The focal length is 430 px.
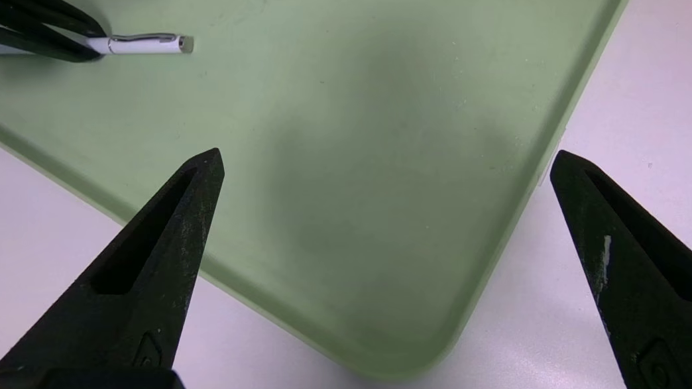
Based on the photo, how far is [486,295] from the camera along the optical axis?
0.625 feet

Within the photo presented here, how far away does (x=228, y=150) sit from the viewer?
22.2cm

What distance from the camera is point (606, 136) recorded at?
0.191 meters

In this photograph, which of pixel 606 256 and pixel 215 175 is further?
pixel 215 175

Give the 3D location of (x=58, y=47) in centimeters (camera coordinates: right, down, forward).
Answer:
(-15.1, -7.8, 22.4)

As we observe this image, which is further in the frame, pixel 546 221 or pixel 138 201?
pixel 138 201

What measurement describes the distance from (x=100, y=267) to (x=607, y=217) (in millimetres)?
98

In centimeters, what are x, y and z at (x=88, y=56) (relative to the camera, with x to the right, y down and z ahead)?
(-14.5, -7.8, 24.0)

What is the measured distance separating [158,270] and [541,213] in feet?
0.548

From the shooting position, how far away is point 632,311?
0.079m

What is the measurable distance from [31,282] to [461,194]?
0.763 ft

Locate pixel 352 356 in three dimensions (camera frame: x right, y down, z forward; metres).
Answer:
(0.003, 0.073, 0.196)

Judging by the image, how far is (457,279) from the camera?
0.192 m

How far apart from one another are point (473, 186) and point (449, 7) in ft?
0.299

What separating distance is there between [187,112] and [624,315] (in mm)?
213

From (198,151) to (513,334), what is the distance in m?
0.175

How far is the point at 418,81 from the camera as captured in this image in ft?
0.685

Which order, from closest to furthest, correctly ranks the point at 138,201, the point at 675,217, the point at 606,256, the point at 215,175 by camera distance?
the point at 606,256 → the point at 215,175 → the point at 675,217 → the point at 138,201

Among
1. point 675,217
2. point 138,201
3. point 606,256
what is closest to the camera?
point 606,256

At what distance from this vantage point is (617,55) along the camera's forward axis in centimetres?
19.5

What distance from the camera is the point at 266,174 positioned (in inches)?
8.52

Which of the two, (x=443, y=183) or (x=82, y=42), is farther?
(x=82, y=42)

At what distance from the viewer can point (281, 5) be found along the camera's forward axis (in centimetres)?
22.9
